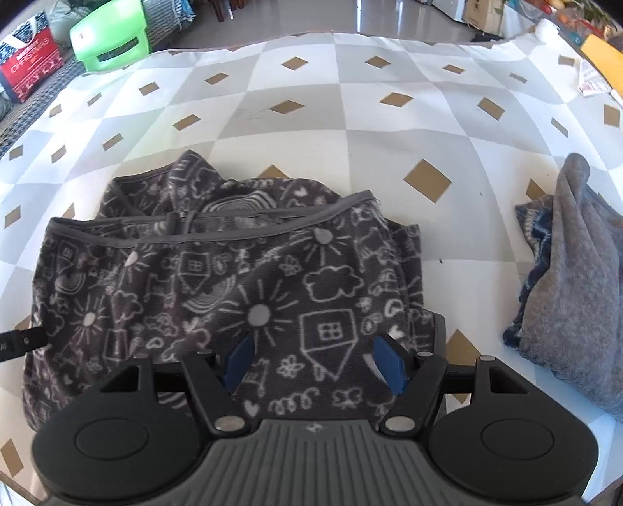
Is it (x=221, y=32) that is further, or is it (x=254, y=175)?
(x=221, y=32)

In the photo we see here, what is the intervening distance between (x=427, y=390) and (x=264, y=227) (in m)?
0.202

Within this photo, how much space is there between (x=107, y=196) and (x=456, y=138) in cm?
43.3

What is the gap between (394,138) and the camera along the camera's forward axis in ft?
1.049

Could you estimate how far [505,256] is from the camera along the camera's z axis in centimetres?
24.5

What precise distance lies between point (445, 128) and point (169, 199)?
1.172 ft

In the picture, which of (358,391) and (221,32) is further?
(221,32)

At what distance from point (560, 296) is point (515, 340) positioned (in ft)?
0.176

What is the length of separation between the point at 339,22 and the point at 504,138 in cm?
162.4

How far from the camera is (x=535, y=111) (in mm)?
362

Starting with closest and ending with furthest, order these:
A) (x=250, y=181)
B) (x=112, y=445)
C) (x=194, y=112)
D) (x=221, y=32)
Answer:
(x=112, y=445) < (x=250, y=181) < (x=194, y=112) < (x=221, y=32)

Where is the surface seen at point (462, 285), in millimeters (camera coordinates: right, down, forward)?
(132, 13, 233)

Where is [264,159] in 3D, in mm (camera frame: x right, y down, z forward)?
(-57, -128, 317)

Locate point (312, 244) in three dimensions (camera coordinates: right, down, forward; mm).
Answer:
(-1, -20, 226)

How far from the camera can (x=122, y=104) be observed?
0.467 m

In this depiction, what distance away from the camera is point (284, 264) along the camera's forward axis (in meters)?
0.213

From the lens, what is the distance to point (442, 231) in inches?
10.08

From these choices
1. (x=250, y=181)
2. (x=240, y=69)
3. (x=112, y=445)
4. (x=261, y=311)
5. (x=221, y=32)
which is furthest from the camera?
(x=221, y=32)

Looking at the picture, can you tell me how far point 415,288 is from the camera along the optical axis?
221 mm

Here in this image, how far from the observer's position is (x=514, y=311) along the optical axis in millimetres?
221

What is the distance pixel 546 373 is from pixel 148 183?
476 millimetres

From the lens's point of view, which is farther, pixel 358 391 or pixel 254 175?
pixel 254 175

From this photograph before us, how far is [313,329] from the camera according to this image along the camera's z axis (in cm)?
19.7
